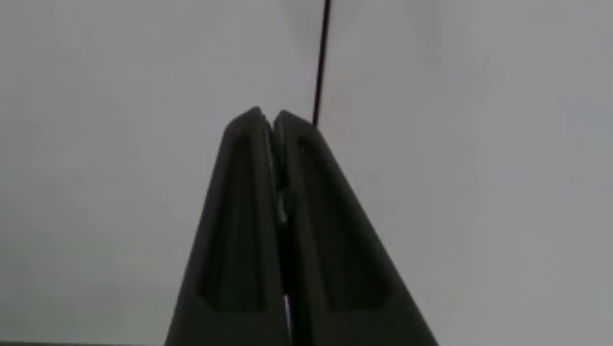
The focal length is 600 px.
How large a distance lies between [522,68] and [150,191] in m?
0.276

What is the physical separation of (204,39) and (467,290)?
342 millimetres

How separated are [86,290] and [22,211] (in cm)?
11.2

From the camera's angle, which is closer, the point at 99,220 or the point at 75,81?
the point at 75,81

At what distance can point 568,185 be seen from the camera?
47.5cm

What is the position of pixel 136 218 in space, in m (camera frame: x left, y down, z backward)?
(0.139, 0.038, -0.480)

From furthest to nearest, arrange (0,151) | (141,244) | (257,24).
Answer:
1. (141,244)
2. (0,151)
3. (257,24)

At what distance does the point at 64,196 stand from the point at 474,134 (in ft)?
1.023

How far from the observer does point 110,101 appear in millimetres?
396

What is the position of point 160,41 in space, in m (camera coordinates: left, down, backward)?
(0.092, -0.082, -0.365)

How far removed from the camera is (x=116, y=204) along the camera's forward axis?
468 mm

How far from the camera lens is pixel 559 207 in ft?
1.613

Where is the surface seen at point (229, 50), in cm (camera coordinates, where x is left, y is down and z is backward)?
(4.9, -7.6, -37.2)

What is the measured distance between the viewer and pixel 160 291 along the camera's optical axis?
55.0 centimetres

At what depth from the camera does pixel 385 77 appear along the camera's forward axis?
393mm

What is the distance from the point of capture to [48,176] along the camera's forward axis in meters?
0.445

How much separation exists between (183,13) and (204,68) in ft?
0.134

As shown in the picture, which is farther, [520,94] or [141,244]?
[141,244]

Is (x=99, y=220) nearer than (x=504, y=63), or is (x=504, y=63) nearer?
(x=504, y=63)

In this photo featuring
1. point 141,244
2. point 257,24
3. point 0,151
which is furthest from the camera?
point 141,244

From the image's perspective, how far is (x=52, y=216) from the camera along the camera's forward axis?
0.477 m

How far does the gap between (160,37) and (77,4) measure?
53mm

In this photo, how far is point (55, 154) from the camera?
43.0 centimetres
